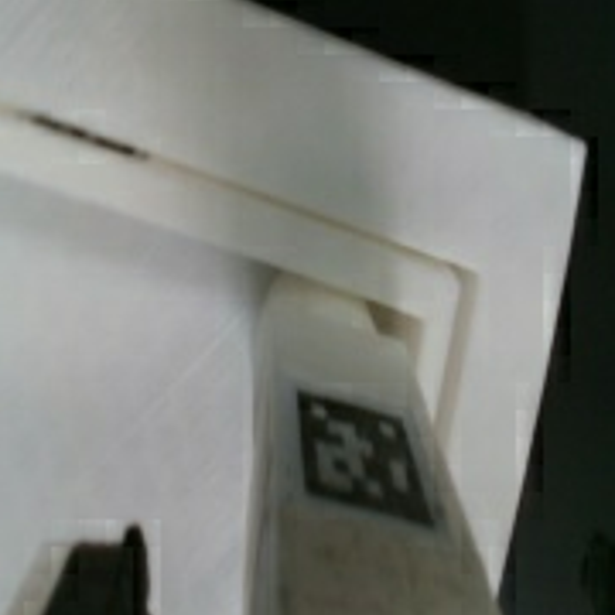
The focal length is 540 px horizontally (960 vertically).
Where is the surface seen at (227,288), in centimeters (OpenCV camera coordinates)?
(-2.1, -0.3, 13.9)

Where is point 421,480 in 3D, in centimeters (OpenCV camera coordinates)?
(1.8, 1.5, 8.5)

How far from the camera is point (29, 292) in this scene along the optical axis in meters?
0.136

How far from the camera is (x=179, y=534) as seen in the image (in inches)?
5.93

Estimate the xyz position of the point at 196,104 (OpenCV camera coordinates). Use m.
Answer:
(-0.021, -0.022, 0.105)

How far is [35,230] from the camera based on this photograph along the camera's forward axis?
133 millimetres

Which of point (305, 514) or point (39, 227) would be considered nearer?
point (305, 514)

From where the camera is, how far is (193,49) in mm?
103

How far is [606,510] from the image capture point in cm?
16.2

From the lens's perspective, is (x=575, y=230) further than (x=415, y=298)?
Yes

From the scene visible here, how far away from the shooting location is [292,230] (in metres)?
0.111

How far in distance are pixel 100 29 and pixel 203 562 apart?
0.086 meters

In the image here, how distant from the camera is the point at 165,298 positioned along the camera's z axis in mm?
138

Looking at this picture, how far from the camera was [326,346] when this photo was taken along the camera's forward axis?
0.359ft

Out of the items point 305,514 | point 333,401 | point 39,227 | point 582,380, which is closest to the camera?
point 305,514

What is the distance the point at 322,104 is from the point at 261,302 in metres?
0.043

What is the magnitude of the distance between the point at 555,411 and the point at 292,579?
11.6cm

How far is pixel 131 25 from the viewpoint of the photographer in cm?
10.1

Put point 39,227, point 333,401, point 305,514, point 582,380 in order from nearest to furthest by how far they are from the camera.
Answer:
point 305,514
point 333,401
point 39,227
point 582,380

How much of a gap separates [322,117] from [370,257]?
0.019m

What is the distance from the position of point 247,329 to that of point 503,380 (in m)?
0.064

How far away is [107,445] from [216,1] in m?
0.077

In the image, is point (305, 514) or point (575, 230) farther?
point (575, 230)
